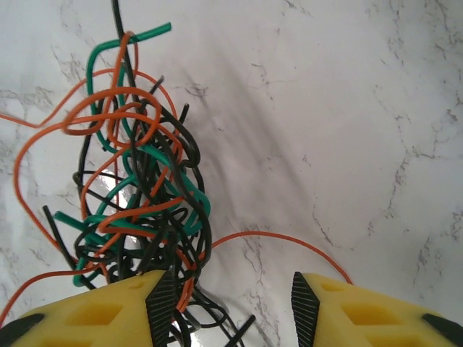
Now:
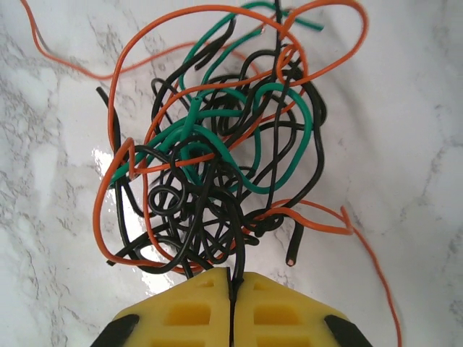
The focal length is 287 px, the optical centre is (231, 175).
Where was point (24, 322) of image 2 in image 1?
out of view
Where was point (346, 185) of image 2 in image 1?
[312, 201]
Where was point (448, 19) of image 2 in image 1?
[401, 30]
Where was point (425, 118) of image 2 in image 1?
[386, 129]
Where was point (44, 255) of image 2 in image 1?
[19, 287]
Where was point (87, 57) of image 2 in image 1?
[52, 87]
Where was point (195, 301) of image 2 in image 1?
on the gripper
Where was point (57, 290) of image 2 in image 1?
hidden
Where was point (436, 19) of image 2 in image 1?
[390, 30]
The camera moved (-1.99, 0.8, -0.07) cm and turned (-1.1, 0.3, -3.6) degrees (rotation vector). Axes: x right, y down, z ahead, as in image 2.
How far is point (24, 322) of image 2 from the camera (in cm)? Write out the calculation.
In image 1: out of view, so can't triangulate
Depth by eye ≈ 17.6 cm
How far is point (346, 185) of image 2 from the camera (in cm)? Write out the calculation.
In image 1: (312, 201)
Lens distortion: small
Without the rotation = (312, 201) rotated by (1.1, -0.3, 3.6) degrees = (309, 200)
Disparity in x = 309 - 346 = -37 px
Pixels from centre = 309 - 231 = 78 px
Depth = (focal length * move right - pixels from centre * move ahead) / disparity = (287 * (-1.99) - 78 * (-0.07)) / (-37) = (-571.13 - (-5.46)) / (-37) = -565.67 / (-37) = 15.3 cm
